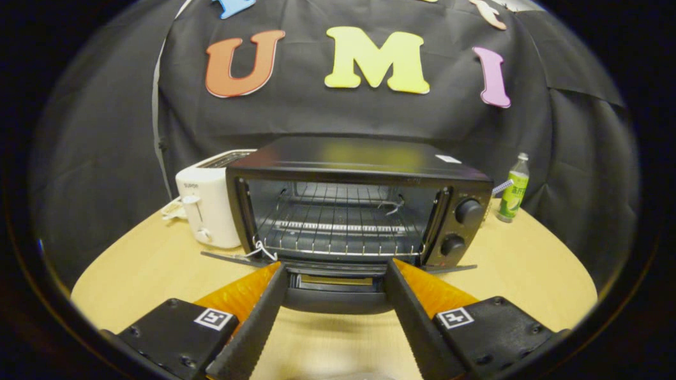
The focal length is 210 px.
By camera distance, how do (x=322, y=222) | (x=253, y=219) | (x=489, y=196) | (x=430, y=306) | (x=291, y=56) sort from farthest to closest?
(x=291, y=56) → (x=322, y=222) → (x=253, y=219) → (x=489, y=196) → (x=430, y=306)

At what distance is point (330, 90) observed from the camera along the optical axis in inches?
22.21

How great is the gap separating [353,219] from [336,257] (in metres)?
0.119

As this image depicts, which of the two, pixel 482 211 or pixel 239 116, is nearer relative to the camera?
pixel 482 211

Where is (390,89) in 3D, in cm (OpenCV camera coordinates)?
(16.5, -36.2, 55.8)

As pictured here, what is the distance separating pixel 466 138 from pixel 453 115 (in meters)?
0.102

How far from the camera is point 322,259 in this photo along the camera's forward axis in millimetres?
286

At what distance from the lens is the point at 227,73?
0.526 m

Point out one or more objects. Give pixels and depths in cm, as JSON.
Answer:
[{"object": "open toaster oven", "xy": [357, 209], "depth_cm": 42.3}]

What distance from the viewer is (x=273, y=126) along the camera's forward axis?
1.966 ft

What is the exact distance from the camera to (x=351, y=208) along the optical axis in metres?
0.426

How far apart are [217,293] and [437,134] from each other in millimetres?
697

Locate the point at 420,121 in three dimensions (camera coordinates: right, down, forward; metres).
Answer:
(0.262, -0.249, 0.582)

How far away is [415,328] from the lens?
2.90 inches

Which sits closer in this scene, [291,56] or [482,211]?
[482,211]

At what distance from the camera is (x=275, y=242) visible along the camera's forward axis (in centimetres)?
30.4

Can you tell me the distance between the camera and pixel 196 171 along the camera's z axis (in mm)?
285

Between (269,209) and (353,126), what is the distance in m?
0.409
